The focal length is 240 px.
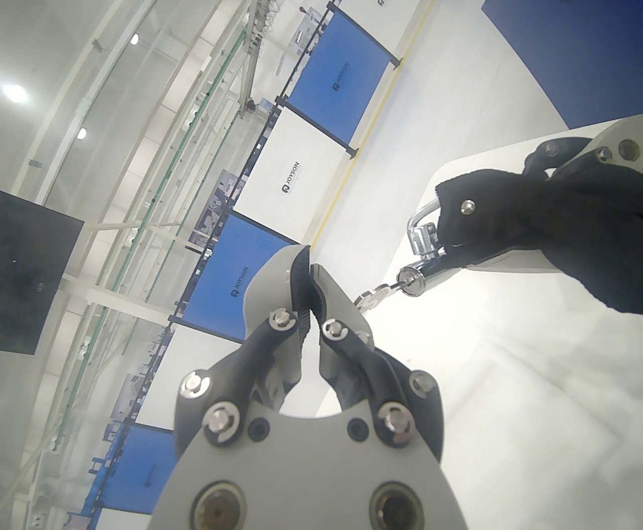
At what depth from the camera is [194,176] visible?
432.6 cm

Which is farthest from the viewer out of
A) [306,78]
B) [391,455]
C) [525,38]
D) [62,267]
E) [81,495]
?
[81,495]

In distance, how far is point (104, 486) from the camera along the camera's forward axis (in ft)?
9.102

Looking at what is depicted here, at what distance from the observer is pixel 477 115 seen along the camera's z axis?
4.774 feet

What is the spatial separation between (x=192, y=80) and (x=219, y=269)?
3.659 m

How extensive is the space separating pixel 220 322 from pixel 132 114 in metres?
3.777

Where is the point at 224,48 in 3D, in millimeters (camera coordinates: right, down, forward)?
(-1617, -3997, 4194)

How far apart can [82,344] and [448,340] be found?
5.130 m

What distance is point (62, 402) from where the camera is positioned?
3.581m

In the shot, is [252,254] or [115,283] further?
[115,283]

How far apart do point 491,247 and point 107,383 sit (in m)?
5.371

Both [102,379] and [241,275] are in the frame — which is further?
[102,379]

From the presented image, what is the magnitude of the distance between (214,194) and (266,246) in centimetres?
192.8

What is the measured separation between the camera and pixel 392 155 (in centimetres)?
224.9

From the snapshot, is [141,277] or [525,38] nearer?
[525,38]

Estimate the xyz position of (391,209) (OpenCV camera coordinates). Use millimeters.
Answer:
(624, -446, 1908)

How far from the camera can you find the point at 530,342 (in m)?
0.307

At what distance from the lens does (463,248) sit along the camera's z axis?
13.4 centimetres

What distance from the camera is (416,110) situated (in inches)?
86.64

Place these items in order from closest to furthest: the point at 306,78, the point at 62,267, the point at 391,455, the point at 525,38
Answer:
1. the point at 391,455
2. the point at 525,38
3. the point at 62,267
4. the point at 306,78

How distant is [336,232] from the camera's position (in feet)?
8.756

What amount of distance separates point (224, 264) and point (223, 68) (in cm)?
383.7

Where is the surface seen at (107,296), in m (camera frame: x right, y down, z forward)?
(-2.600, 0.391, 2.940)
